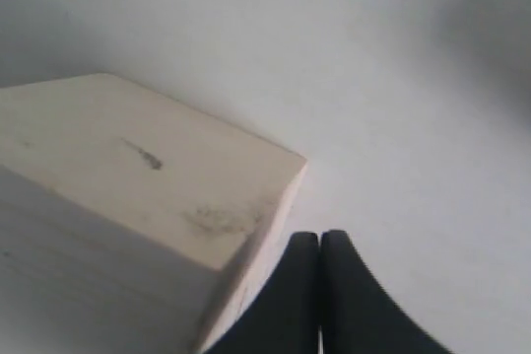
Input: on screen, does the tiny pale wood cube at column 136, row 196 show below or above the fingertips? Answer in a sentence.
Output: In the picture, the tiny pale wood cube at column 136, row 196 is above the fingertips.
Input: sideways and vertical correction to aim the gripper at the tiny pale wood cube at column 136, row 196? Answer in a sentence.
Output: The end effector points straight at the tiny pale wood cube at column 136, row 196 after shifting 1.6 in to the left and 0.9 in up.
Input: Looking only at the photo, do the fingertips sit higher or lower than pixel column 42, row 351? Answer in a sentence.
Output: The fingertips are higher in the photo.
